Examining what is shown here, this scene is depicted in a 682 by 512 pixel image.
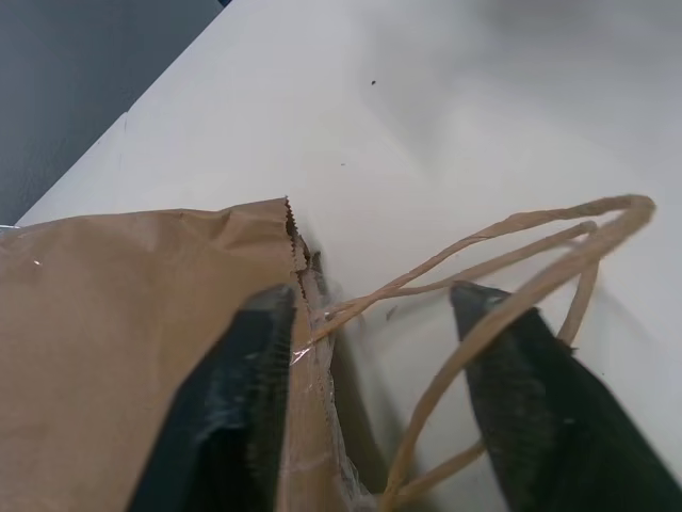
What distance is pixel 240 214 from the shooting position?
0.174 m

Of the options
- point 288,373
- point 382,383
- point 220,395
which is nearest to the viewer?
point 220,395

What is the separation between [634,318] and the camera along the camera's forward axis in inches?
4.53

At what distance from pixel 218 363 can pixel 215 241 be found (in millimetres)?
113

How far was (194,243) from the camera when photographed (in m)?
0.174

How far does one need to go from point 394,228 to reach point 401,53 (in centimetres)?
12.7

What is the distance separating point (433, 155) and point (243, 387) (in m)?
0.158

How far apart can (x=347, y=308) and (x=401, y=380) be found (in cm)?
3.9

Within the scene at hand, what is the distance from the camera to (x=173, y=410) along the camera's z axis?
0.211 ft

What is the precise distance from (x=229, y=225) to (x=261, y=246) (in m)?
0.016

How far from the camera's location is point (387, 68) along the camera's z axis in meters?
0.251

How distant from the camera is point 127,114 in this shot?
0.565 m

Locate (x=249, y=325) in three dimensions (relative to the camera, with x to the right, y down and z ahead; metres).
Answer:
(-0.017, 0.012, 0.077)

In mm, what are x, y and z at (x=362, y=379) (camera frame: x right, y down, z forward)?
(8, 45, 157)

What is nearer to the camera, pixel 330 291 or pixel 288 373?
pixel 288 373

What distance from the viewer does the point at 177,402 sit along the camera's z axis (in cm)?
6.5

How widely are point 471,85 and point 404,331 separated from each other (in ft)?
0.412

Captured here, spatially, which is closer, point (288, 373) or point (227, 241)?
point (288, 373)

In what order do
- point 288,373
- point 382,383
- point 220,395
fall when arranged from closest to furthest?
1. point 220,395
2. point 288,373
3. point 382,383

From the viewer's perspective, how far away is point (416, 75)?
0.231 m

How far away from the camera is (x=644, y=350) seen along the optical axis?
0.365ft

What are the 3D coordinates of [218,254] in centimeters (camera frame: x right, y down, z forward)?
(-4.9, -0.2, 17.2)

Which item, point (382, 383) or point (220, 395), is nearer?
point (220, 395)
